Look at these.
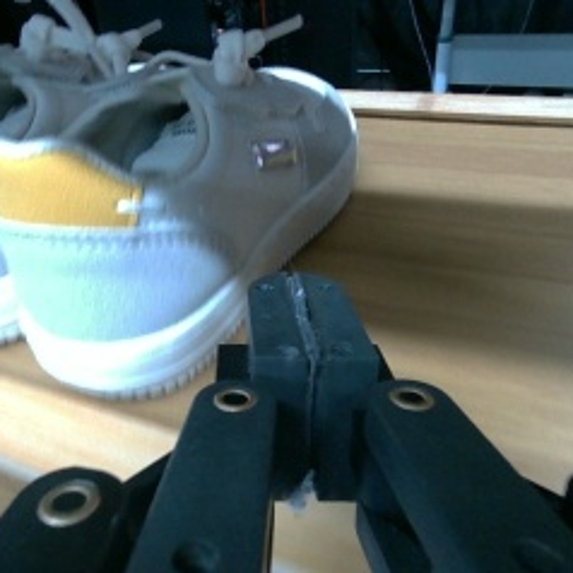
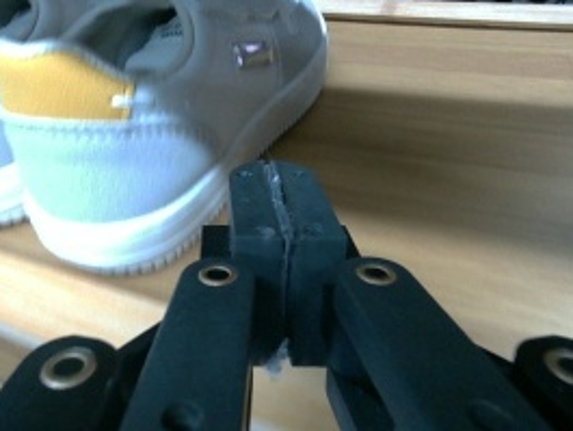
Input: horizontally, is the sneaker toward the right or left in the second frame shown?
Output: Left
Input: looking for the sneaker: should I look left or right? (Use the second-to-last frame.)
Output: Left
